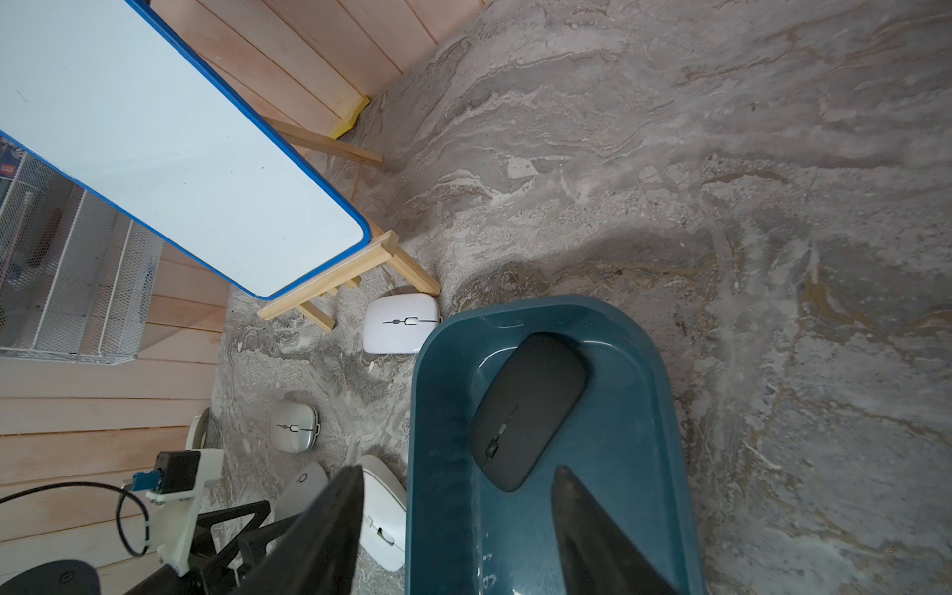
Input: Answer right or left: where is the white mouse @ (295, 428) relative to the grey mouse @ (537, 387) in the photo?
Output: left
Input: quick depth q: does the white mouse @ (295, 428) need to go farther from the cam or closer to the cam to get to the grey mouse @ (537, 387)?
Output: closer
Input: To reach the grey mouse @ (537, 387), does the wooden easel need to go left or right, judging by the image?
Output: right
